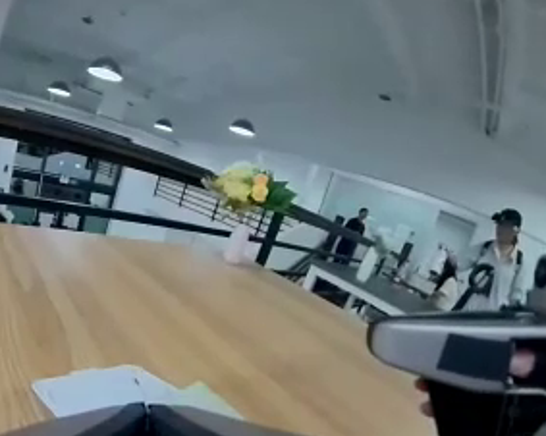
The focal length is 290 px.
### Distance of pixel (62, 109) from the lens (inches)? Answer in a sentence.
From where the picture was taken, pixel (62, 109) is about 196.4 inches away.

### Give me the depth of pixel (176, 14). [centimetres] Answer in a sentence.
Along the camera's viewing axis, pixel (176, 14) is 360.7 centimetres out.

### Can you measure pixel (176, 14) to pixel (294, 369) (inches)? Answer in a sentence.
Pixel (294, 369) lies at a distance from pixel (176, 14) of about 179.8 inches.

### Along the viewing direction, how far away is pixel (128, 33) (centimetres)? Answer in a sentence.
Measured from the camera, pixel (128, 33) is 392.5 centimetres away.

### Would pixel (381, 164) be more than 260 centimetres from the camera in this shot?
yes

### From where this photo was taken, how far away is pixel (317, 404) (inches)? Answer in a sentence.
Measured from the camera, pixel (317, 404) is 13.4 inches away.

